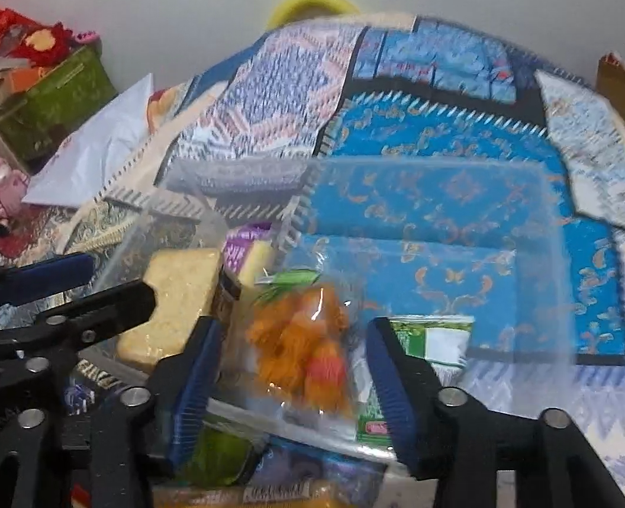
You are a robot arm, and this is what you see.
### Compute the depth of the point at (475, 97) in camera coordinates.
About 34.4 centimetres.

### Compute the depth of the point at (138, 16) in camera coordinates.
About 115.0 centimetres.

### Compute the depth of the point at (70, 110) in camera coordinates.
About 118.9 centimetres.

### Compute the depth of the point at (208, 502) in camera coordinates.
About 14.2 centimetres.

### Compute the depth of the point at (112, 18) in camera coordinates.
About 115.4 centimetres.

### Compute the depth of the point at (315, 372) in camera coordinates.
About 18.1 centimetres.

